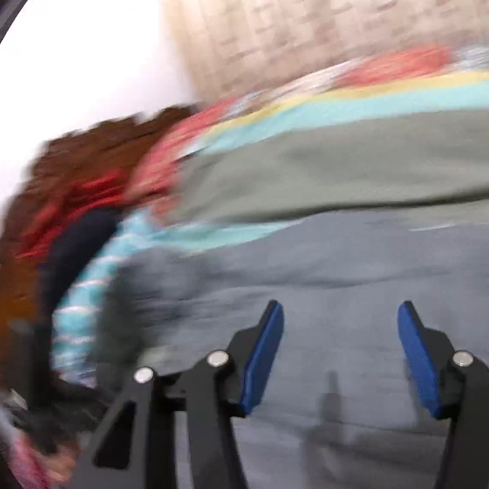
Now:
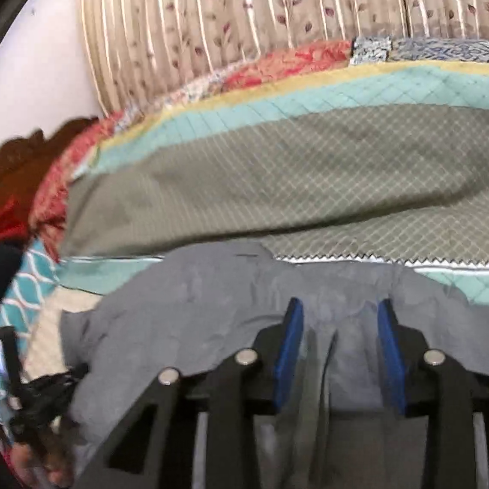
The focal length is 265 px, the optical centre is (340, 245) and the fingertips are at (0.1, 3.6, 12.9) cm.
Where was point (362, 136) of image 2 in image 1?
[464, 133]
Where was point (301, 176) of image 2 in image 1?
[414, 163]
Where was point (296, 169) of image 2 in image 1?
[410, 157]
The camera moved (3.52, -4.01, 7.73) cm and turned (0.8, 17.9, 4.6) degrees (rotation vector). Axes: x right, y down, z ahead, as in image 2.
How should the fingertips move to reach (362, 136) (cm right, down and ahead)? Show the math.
In image 1: (464, 133)
Lens distortion: too large to triangulate
Estimated depth ≈ 31.9 cm
Right of the camera ≈ 2.9 cm
Down from the camera ≈ -14.0 cm
Offset = (right, down, depth) − fingertips = (2.9, -14.0, 31.9) − (0.1, 3.6, 12.9) = (2.8, -17.6, 19.0) cm
Between the fingers? no
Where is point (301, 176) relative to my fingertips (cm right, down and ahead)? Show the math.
In image 1: (414, 163)
Lens distortion: too large to triangulate
Estimated depth ≈ 33.8 cm
Right of the camera ≈ -5.1 cm
Down from the camera ≈ -9.1 cm
Offset = (right, down, depth) − fingertips = (-5.1, -9.1, 33.8) − (0.1, 3.6, 12.9) = (-5.2, -12.7, 20.9) cm
Between the fingers? no
